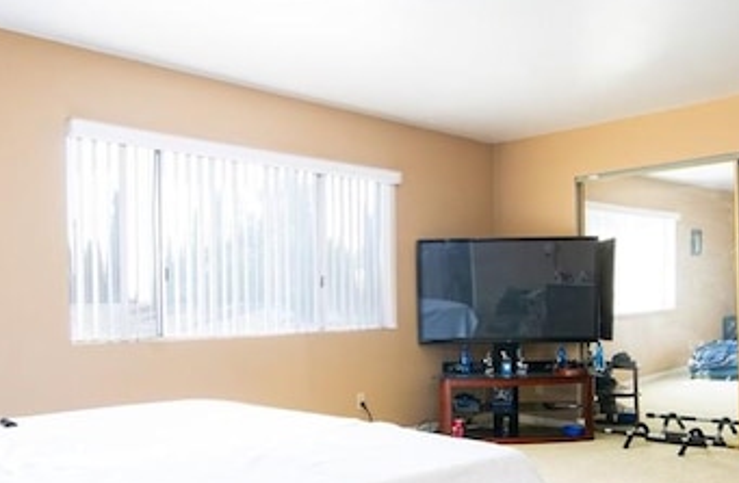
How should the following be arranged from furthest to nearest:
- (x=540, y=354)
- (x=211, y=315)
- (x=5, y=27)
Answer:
(x=540, y=354)
(x=211, y=315)
(x=5, y=27)

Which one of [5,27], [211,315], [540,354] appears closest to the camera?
[5,27]

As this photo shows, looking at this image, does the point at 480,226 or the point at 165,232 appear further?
the point at 480,226

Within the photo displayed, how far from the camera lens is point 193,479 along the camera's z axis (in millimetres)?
1676

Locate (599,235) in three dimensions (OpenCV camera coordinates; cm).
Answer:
(191, -5, 600)

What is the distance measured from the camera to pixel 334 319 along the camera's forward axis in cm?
526

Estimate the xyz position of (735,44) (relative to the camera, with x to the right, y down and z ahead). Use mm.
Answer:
(2028, -1081, 4088)

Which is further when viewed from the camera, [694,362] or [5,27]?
[694,362]

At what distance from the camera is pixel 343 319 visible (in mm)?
5324

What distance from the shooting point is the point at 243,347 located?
463 centimetres

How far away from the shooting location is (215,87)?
4.66 metres

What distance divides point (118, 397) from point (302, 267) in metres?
1.58

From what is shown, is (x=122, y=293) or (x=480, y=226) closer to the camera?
(x=122, y=293)

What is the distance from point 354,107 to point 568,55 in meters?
1.66

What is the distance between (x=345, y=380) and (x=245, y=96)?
2.08m

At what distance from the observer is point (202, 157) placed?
4.56m

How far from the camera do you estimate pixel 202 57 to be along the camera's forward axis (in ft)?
13.9

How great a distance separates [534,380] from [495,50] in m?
2.49

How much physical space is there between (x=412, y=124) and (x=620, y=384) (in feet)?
8.82

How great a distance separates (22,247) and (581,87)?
3556mm

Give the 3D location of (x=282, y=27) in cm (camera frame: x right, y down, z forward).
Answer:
(-44, -108, 379)

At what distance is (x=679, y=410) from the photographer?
5.49 m

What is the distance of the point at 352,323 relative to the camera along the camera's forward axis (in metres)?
5.37
